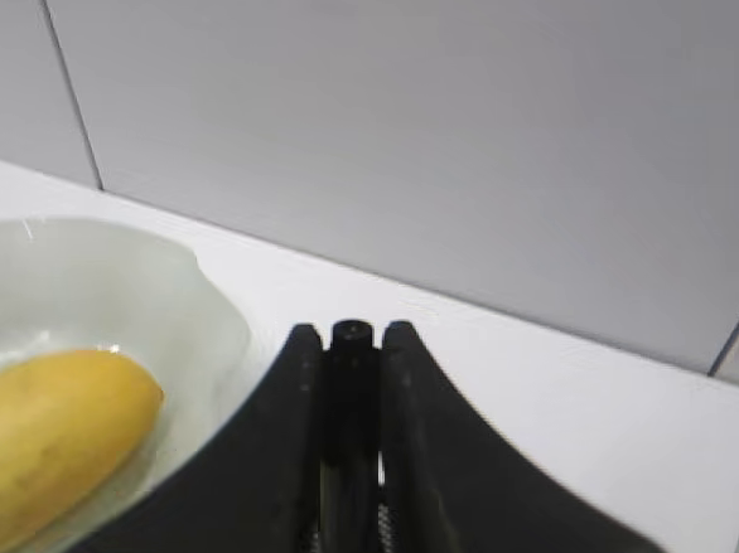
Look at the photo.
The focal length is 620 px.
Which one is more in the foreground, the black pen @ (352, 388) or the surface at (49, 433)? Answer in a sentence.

Between the black pen @ (352, 388) and the surface at (49, 433), the one closer to the camera is the black pen @ (352, 388).

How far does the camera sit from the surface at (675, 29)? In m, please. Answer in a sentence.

The distance from the camera to the surface at (675, 29) is 0.212 metres.

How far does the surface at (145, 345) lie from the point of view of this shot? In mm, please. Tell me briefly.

The depth of the surface at (145, 345) is 296 millimetres.

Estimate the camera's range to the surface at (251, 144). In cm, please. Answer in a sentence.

Seen from the camera, the surface at (251, 144) lies at a depth of 32.8 centimetres.

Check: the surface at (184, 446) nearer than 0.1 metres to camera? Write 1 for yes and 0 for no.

0

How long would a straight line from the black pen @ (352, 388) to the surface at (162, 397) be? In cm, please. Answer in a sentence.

A straight line from the black pen @ (352, 388) to the surface at (162, 397) would be 16.3 centimetres long.

